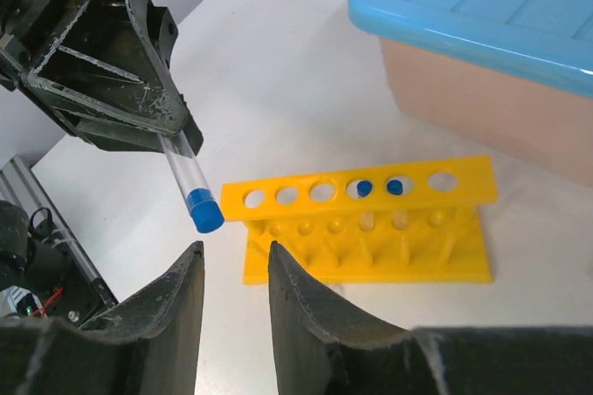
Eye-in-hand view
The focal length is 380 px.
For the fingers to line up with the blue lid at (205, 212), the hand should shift 13mm to the left.
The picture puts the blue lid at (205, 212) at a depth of 154mm.
